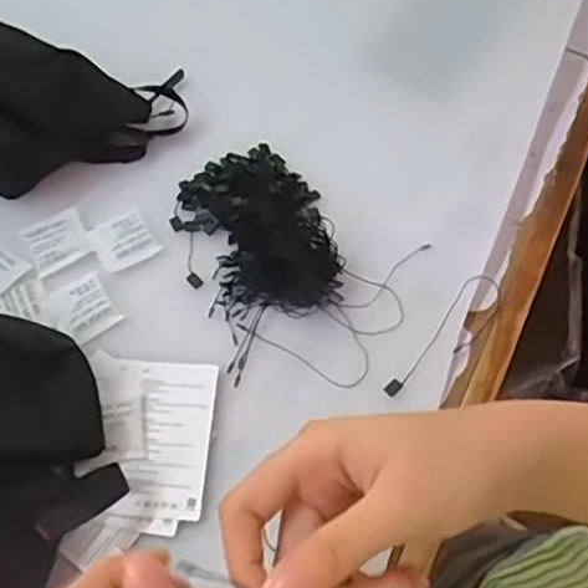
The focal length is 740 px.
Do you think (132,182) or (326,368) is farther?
(132,182)

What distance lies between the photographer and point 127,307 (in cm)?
45.8

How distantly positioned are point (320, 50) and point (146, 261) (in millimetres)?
259

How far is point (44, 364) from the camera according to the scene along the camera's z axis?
1.340 feet

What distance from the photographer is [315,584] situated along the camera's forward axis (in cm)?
25.8

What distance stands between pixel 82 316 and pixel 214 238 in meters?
0.098

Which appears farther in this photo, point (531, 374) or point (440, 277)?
point (531, 374)

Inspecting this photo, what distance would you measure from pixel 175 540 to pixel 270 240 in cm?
18.9

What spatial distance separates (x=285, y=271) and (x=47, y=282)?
5.86 inches

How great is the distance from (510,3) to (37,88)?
0.372 metres

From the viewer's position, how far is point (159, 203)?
49.9 cm

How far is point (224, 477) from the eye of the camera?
41.3 centimetres

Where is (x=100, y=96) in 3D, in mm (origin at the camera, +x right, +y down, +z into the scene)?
(-129, -132, 489)

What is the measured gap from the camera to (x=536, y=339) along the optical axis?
2.214 ft

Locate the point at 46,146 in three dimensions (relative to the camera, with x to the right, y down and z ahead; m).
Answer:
(-0.161, -0.096, 0.475)

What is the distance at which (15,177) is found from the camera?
1.572ft

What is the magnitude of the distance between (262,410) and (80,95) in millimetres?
237

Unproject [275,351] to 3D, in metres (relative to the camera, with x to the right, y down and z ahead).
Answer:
(-0.011, 0.035, 0.451)

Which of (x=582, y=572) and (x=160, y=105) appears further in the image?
(x=160, y=105)

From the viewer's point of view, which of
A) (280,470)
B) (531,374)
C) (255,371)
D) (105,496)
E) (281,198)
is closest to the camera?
(280,470)

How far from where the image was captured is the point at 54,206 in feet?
1.604

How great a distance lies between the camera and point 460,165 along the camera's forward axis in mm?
508

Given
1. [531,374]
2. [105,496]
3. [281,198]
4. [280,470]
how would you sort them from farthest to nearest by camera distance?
[531,374] > [281,198] > [105,496] > [280,470]
